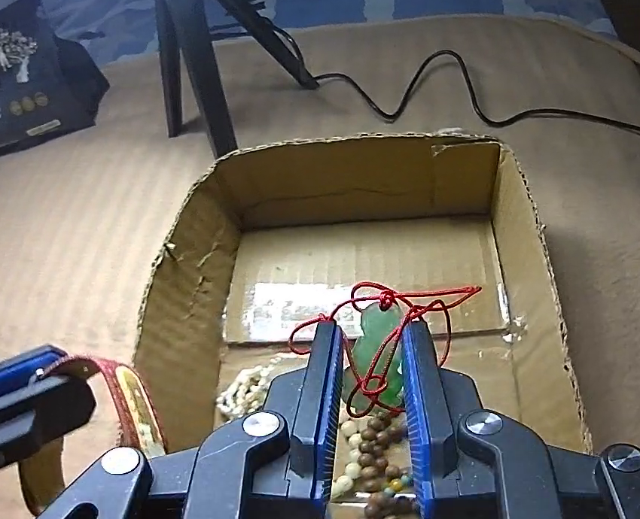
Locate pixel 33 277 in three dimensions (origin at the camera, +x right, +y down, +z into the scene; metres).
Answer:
(-0.234, 0.020, 0.326)

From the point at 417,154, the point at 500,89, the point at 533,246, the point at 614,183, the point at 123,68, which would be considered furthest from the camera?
the point at 123,68

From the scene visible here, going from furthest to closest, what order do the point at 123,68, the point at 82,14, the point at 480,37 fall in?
the point at 82,14 > the point at 123,68 > the point at 480,37

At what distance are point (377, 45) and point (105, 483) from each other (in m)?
0.407

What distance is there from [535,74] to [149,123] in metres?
0.346

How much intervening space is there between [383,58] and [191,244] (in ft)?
0.807

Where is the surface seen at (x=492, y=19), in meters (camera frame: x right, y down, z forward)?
(0.163, -0.231, 0.382)

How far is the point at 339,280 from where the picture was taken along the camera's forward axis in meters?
0.258

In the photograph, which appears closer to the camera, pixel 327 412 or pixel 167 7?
pixel 327 412

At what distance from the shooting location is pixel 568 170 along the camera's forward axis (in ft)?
0.897

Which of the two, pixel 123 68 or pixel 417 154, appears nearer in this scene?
pixel 417 154

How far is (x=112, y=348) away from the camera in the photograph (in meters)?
0.275

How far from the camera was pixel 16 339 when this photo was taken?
0.296 meters

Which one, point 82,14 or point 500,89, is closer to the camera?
point 500,89

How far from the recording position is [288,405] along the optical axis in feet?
0.302

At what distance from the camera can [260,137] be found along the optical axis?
354mm

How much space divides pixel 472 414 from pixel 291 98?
1.109 ft

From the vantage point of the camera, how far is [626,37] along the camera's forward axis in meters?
0.841

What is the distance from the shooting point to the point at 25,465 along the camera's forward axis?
0.112m

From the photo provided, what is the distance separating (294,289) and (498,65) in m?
0.253

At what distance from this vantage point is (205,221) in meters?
0.255

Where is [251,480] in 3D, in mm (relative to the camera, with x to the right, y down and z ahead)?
(-13, 38, 74)

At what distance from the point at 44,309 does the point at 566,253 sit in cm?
36.0
